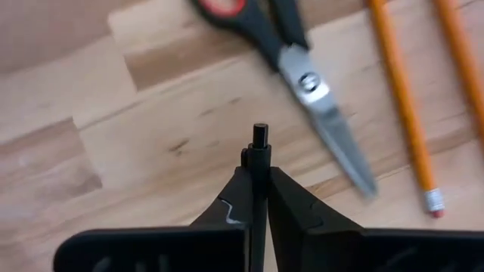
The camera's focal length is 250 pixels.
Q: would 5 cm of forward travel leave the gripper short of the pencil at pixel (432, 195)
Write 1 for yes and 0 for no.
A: 0
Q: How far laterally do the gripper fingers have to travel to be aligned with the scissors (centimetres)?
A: Right 1.1 cm.
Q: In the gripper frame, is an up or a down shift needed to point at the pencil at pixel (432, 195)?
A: Down.
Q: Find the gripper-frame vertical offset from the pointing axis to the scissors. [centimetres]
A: Up 5.6 cm.
